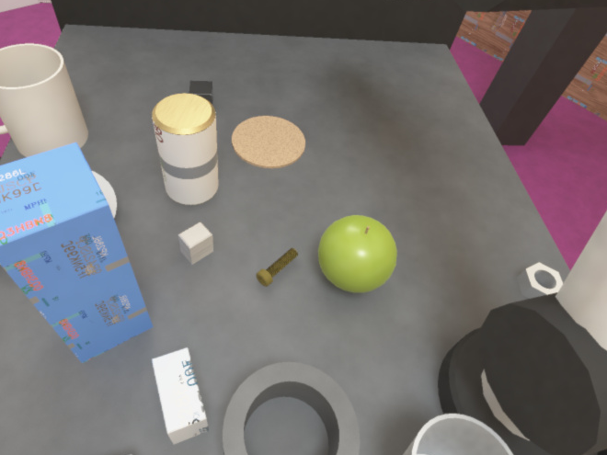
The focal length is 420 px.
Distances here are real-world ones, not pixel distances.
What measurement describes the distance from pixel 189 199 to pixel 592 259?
39.4 centimetres

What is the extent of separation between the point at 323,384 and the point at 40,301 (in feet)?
0.752

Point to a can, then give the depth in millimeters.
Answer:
(187, 147), 435 millimeters

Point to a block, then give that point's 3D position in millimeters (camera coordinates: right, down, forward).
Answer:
(196, 243), at (-114, 16, 444)

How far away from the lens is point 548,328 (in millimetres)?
288

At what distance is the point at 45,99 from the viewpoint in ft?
1.527

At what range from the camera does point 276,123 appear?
62.0 centimetres

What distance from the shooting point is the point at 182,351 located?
14.38 inches

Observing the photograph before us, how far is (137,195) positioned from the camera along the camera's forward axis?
0.514 metres

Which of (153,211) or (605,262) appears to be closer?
(605,262)

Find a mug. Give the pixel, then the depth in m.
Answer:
[28,107], 0.461 m

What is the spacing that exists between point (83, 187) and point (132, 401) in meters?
0.213

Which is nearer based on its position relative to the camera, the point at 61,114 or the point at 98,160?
the point at 61,114

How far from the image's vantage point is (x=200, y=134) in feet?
1.412

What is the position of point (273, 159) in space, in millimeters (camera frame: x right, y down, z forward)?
(-42, -94, 576)

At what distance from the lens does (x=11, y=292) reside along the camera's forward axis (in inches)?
16.56

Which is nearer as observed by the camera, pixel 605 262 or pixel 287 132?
pixel 605 262

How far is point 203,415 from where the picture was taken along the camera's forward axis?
0.339 m

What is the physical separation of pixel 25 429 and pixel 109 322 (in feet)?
0.366

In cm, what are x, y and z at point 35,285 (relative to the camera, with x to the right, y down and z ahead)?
(-18.1, 3.9, 27.9)

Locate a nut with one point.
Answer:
(542,277)
